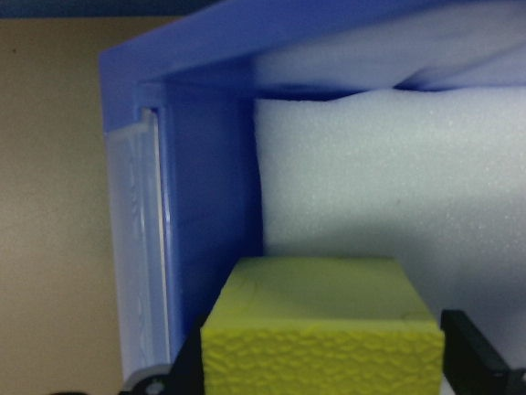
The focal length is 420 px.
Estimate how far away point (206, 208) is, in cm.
14.2
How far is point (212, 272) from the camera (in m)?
0.146
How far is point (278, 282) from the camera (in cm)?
13.8
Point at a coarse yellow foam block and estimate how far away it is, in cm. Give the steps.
Location: (295, 325)
Edges: (204, 325), (436, 325)
Span in the image = 436 - 204 = 232 px
Actual span: about 6.1 cm
Depth = focal length * actual span / span in the image = 420 * 6.1 / 232 = 11.0 cm
